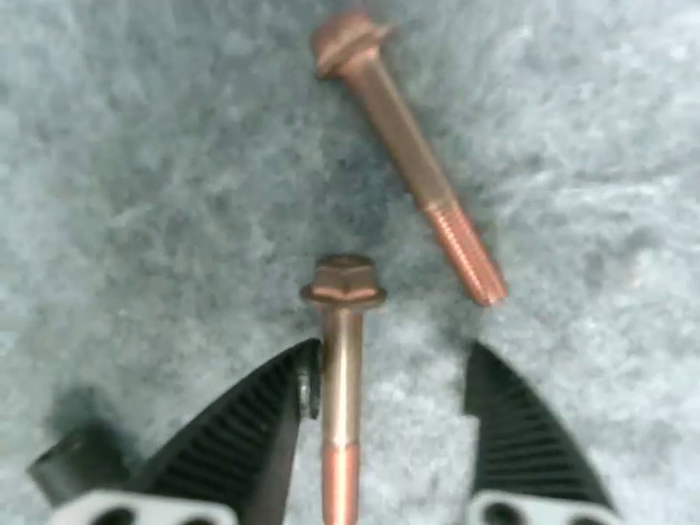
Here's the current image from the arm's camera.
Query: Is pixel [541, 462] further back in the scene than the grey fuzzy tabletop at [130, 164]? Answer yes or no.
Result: no
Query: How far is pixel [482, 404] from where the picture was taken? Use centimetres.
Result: 10.1 cm
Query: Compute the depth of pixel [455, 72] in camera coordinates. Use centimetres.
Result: 11.0 cm
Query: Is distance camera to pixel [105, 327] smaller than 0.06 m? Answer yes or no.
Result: no
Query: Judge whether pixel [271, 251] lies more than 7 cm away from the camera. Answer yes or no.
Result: yes
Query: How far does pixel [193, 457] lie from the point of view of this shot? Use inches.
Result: 3.3 in
